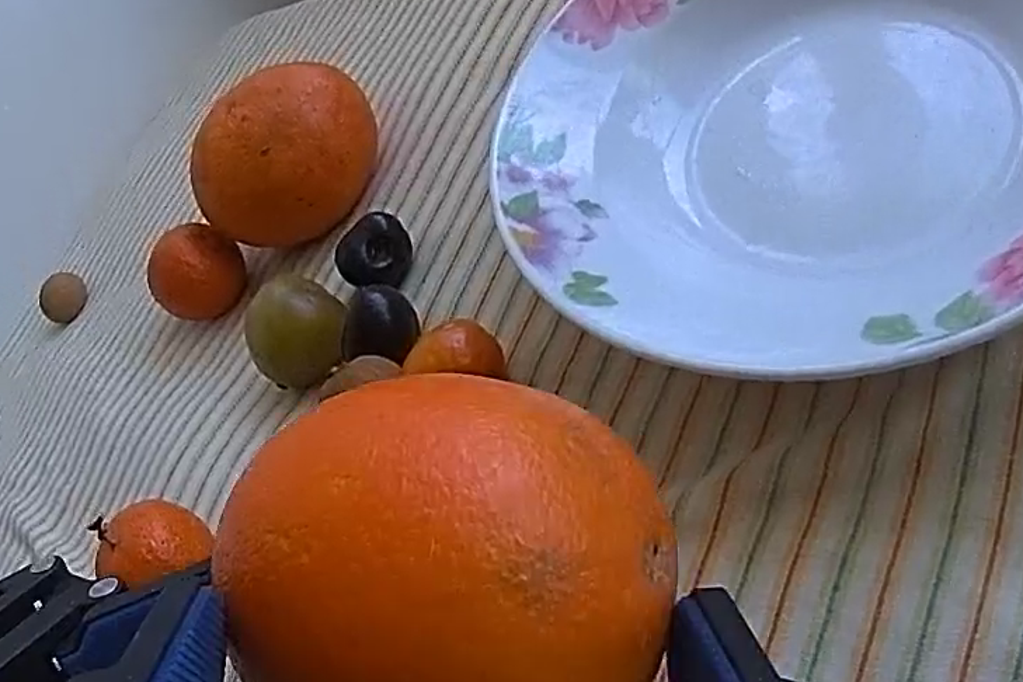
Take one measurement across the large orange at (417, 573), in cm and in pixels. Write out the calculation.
True size ≈ 6.3 cm
Edge pixels: (214, 575), (677, 571)
Apparent size = √((677 - 214)² + (575 - 571)²) = 463 px
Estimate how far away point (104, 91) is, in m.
0.486
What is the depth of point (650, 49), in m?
0.227
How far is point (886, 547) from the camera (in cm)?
13.8
